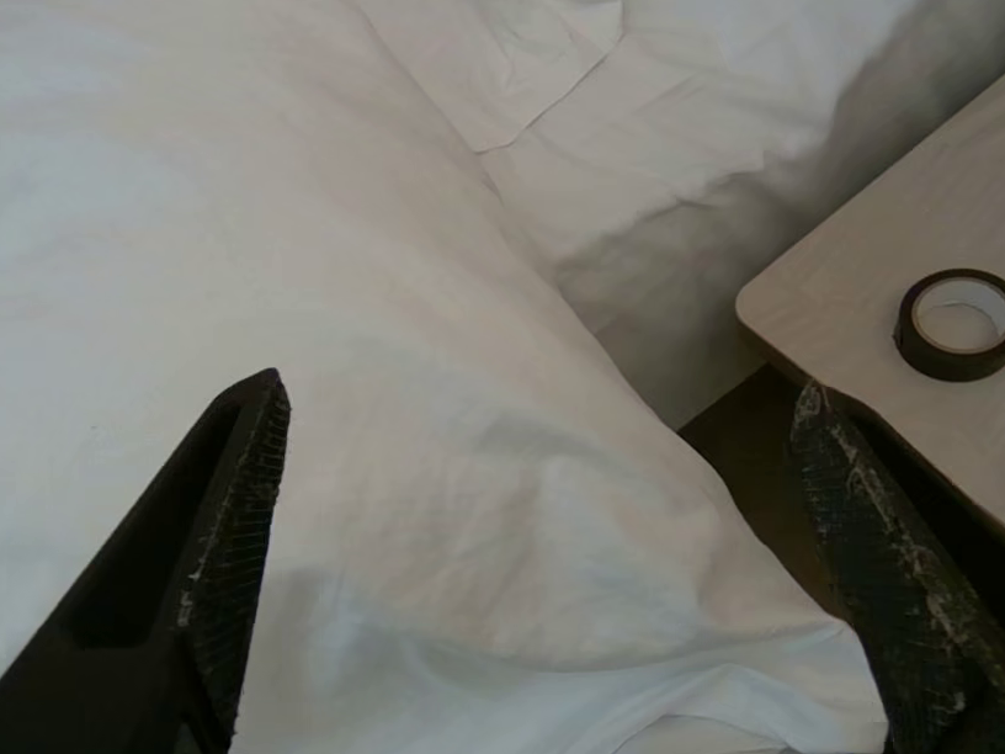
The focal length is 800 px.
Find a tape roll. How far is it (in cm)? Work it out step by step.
Position in the image: (974, 290)
Endpoints: (950, 380), (972, 270)
Apparent span = √((972 - 950)² + (380 - 270)²) = 112 px
Physical span ≈ 5.8 cm
Depth = focal length · physical span / apparent span = 800 · 5.8 / 112 = 41.4 cm
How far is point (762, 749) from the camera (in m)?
0.325
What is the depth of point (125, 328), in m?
0.314
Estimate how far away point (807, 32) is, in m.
0.445
